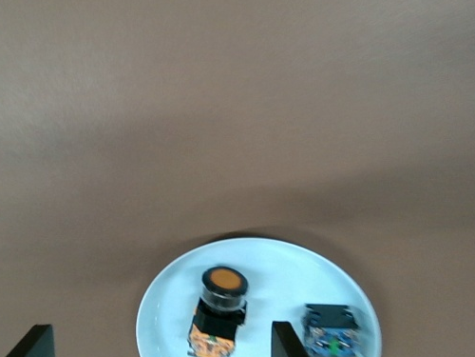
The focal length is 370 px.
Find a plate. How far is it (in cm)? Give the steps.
Pixel: (290, 277)
Edges: (139, 351), (367, 297)
Apparent size = √((367 − 139)² + (351 − 297)²) = 234 px
True size ≈ 18.1 cm
Depth = focal length × true size ÷ apparent size = 370 × 18.1 ÷ 234 = 28.6 cm
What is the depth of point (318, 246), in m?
0.270
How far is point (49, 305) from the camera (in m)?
0.327
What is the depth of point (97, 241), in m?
0.299
